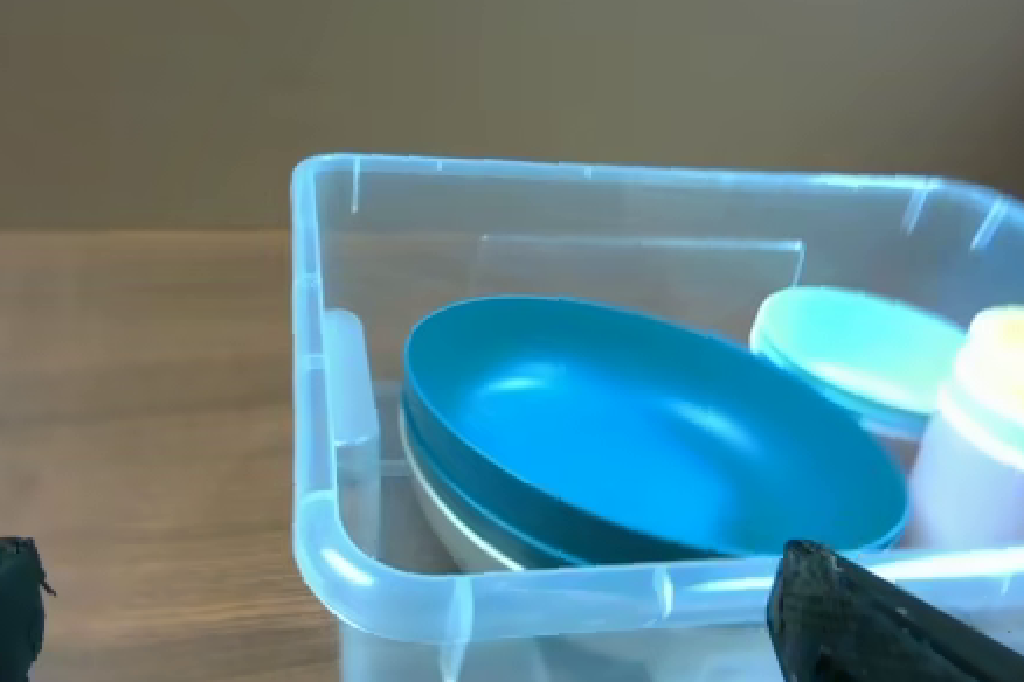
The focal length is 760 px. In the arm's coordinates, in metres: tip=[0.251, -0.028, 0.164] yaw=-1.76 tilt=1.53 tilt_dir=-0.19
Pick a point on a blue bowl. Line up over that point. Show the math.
Blue bowl: at (613, 430)
Spot straight below the gripper: below the image
Error right in the image ≈ 0.114 m
Error up in the image ≈ 0.232 m
Image right, in the arm's axes = (cos(yaw), sin(yaw)) = (cos(-1.76), sin(-1.76)) = (-0.188, -0.982)
Image up, in the arm's axes = (-sin(yaw), cos(yaw)) = (0.982, -0.188)
Move = error right × image right + error up × image up = 0.114 × (-0.188, -0.982) + 0.232 × (0.982, -0.188) = (0.206, -0.156) m
New position = tip + move = (0.251, -0.028) + (0.206, -0.156) = (0.457, -0.184) m
Length of the move = √(0.206² + (-0.156)²) = 0.258 m
Already lined up (within 0.02 m)? 0.258 ≥ 0.02, so no
